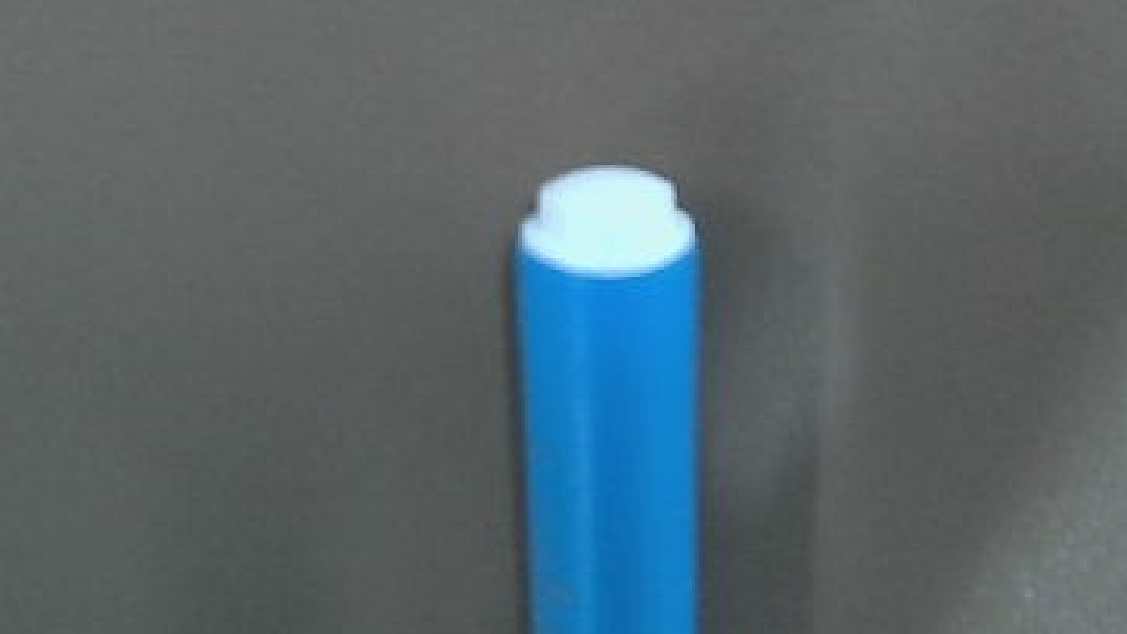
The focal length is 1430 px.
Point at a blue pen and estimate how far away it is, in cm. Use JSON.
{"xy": [610, 243], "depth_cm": 12.0}
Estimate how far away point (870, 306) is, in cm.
13.3
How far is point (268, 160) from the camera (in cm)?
13.4
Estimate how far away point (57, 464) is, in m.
0.145
